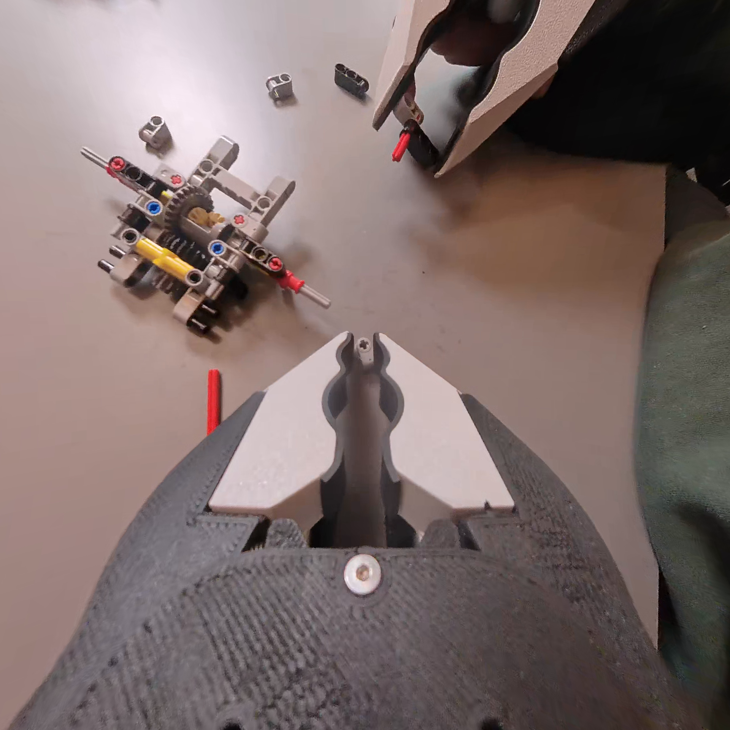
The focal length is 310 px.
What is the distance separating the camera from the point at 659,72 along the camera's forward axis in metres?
0.220

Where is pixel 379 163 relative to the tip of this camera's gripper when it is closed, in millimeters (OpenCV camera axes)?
(9, -112, 40)

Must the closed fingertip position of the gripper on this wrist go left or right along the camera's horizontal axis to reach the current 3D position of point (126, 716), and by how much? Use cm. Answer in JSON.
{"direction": "left", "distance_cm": 2.9}

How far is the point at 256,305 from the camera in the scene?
155 millimetres

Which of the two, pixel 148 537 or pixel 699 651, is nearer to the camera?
pixel 148 537

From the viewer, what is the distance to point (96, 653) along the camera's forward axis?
45 millimetres

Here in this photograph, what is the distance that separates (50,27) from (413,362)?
0.921 ft

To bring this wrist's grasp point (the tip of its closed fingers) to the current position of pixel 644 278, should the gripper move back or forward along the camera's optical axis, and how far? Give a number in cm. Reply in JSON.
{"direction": "forward", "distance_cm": 5.4}

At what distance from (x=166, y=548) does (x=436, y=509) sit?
53 millimetres

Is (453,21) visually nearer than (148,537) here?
No

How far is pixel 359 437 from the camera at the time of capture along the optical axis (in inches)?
5.82

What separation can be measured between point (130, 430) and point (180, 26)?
24.7cm

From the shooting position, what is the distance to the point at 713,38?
0.693ft

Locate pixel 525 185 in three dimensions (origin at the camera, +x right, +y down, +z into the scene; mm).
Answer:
(110, -123, 209)

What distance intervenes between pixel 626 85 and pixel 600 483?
0.902 ft

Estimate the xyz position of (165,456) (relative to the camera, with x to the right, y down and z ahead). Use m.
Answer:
(-0.085, 0.039, 0.131)

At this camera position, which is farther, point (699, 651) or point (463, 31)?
point (463, 31)

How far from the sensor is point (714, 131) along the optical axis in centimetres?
23.9

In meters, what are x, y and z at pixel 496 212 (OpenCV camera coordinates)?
(0.085, -0.099, 0.199)

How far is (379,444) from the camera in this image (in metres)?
0.149

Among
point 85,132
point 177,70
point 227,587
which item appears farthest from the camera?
point 177,70

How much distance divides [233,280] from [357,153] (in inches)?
4.73

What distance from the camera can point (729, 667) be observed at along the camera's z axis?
136 mm

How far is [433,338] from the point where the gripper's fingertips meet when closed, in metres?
0.041

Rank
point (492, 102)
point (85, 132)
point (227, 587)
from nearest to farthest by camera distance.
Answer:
point (227, 587)
point (492, 102)
point (85, 132)

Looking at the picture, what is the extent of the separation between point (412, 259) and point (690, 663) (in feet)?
0.794

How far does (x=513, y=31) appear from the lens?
0.587 ft
